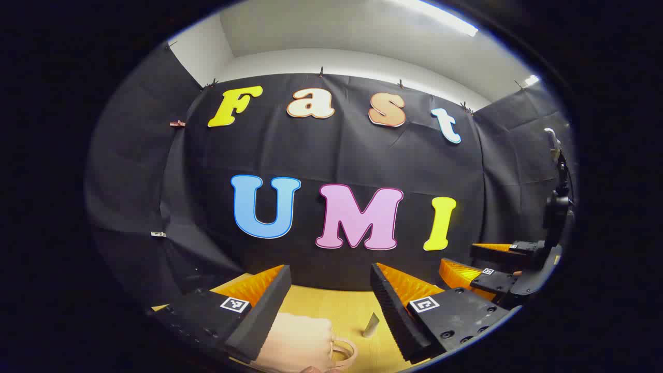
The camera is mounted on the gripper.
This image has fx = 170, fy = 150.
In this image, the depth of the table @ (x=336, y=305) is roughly 56.8 cm.
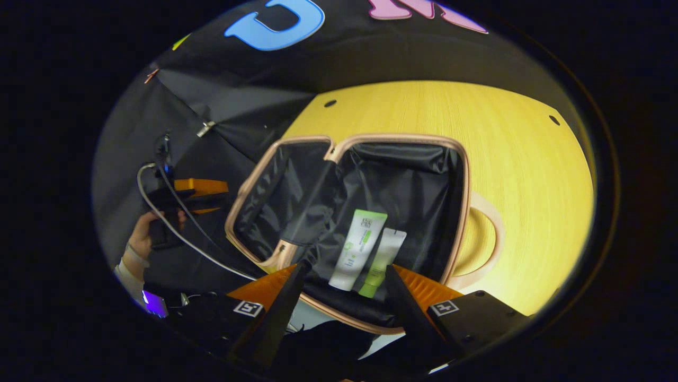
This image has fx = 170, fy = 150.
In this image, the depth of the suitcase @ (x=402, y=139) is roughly 25.3 cm.
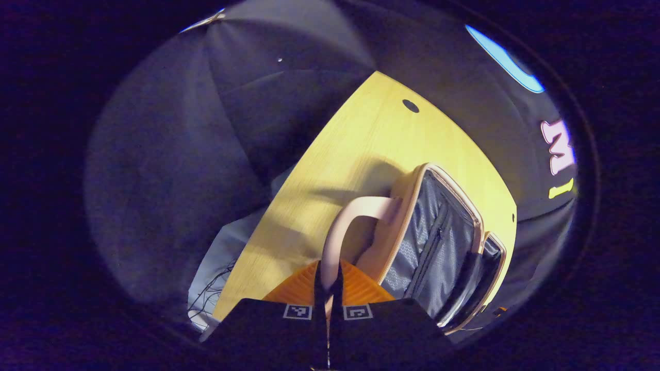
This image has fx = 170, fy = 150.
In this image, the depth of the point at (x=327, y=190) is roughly 23.3 cm.
